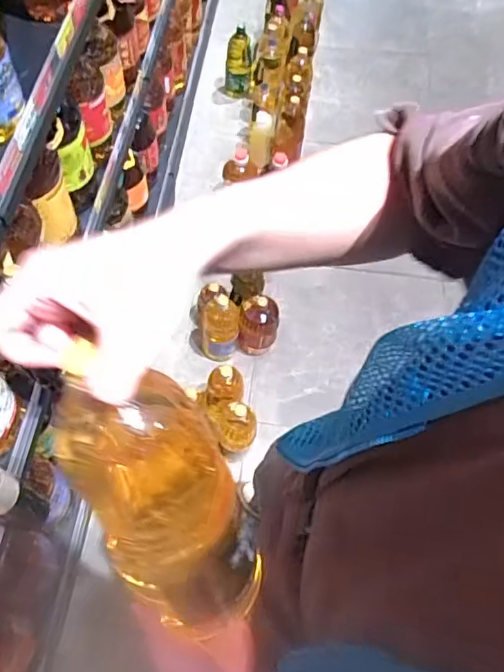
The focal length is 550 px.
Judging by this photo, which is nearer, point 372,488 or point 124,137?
point 372,488

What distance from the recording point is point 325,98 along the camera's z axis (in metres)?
2.25

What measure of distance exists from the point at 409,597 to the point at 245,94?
2249mm

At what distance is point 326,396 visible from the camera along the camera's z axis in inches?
65.97

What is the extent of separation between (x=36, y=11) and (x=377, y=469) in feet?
3.67

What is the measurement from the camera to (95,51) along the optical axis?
1267 millimetres

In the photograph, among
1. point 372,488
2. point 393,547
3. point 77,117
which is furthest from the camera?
point 77,117

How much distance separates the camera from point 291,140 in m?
1.98

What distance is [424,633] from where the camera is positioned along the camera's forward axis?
286mm

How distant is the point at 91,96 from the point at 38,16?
20.3 cm

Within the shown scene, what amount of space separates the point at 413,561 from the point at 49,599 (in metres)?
1.12

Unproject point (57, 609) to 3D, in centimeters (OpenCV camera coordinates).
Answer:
(-43.8, 61.1, 119.3)

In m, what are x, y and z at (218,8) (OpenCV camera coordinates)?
(-0.157, -1.469, 2.461)

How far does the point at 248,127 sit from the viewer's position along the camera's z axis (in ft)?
7.08

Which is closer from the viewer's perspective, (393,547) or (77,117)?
(393,547)

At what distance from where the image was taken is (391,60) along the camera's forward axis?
2348 mm

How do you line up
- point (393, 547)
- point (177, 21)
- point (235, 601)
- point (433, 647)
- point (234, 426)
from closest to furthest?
point (433, 647)
point (393, 547)
point (235, 601)
point (234, 426)
point (177, 21)

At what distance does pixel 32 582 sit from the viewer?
1154mm

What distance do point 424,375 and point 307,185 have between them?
0.16 meters

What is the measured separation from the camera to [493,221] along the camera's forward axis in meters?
0.31

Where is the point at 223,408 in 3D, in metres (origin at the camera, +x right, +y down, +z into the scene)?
(-0.081, 0.193, 1.463)

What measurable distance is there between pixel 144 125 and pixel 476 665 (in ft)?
5.58
